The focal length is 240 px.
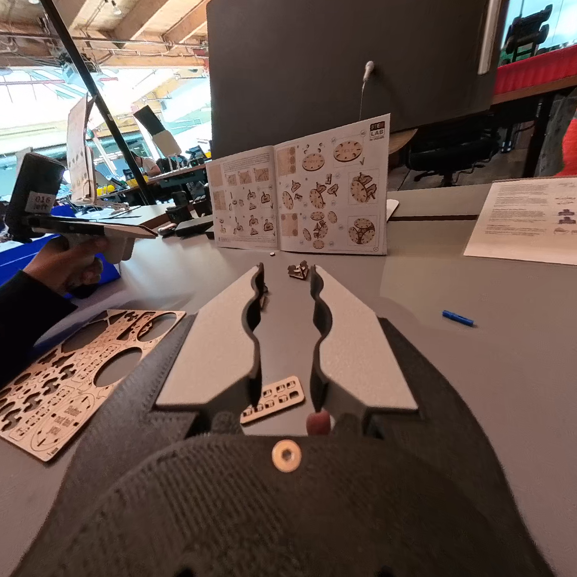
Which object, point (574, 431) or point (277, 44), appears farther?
point (277, 44)

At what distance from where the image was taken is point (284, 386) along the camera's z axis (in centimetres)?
20.3

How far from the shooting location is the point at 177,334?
85 millimetres

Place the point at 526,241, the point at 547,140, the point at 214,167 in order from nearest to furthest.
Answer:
the point at 526,241
the point at 214,167
the point at 547,140

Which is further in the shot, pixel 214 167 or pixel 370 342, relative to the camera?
pixel 214 167

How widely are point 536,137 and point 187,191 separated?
337.6cm

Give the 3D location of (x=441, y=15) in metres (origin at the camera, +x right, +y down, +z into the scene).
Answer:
(0.162, -0.288, 0.256)

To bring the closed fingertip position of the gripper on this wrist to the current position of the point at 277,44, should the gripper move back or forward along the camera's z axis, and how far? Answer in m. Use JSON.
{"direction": "forward", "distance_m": 0.221}

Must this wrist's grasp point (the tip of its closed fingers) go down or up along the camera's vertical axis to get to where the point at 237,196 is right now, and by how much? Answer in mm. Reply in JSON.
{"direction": "up", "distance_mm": 161}

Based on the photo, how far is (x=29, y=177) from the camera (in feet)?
1.075

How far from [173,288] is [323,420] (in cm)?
34.4

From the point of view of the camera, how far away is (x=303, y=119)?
370mm

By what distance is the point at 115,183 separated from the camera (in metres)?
4.001

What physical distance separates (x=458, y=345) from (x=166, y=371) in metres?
0.218

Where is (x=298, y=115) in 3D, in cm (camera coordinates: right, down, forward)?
(1.6, -26.7, 37.3)

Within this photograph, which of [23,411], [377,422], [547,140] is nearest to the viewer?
[377,422]

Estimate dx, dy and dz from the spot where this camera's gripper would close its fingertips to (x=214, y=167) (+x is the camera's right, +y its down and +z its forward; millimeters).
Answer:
(-144, -222, 321)

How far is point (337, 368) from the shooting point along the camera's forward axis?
0.073 metres

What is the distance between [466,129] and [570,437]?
211.3cm

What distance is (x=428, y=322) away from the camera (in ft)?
0.740

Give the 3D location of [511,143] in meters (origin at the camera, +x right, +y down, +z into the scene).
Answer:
(2.498, -1.631, 2.717)

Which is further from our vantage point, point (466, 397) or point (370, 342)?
point (466, 397)

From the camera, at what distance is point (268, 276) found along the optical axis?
374mm

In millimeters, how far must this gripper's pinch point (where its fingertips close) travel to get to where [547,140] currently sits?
2210

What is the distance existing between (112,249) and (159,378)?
15.12 inches

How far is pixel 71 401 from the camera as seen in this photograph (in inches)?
9.71

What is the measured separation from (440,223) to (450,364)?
0.904ft
